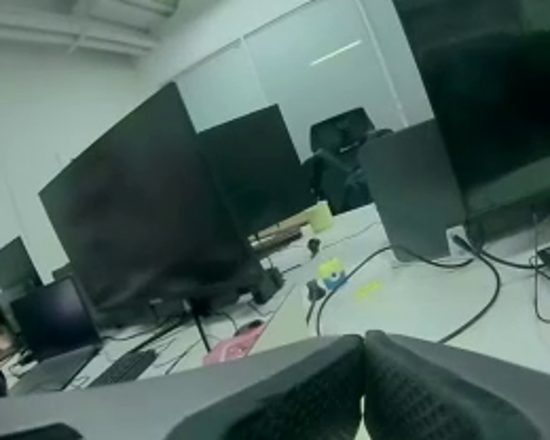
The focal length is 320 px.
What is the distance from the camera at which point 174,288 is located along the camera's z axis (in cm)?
70.0

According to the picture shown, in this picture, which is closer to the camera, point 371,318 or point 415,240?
point 371,318

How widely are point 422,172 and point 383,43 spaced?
9.138 feet

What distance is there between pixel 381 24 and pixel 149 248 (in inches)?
118.23

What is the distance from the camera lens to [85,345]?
995 millimetres

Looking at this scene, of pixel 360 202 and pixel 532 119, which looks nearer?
pixel 532 119

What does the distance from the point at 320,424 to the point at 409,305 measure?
1.467 ft

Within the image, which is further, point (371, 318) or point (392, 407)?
point (371, 318)

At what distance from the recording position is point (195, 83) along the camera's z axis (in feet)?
11.500

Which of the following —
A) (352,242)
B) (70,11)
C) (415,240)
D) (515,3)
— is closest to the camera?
(515,3)

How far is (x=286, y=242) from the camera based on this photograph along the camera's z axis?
1.230m

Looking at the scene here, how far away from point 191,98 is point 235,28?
0.935m

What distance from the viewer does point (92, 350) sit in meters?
0.945

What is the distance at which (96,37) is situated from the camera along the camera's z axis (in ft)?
9.665

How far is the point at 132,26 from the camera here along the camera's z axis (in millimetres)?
3351

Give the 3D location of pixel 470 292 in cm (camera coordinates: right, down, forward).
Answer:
(28.5, 11.8, 42.3)

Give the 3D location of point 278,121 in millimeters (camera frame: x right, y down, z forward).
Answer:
(4, -335, 1078)

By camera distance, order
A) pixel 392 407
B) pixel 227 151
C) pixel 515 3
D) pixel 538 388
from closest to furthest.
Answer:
pixel 538 388
pixel 392 407
pixel 515 3
pixel 227 151

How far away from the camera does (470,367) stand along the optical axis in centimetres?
7.3

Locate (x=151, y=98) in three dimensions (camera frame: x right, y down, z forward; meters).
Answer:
(-0.227, -0.209, 0.550)

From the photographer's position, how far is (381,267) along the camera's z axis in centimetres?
64.5

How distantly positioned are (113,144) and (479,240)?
729 mm

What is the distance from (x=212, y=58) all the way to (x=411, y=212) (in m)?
3.445
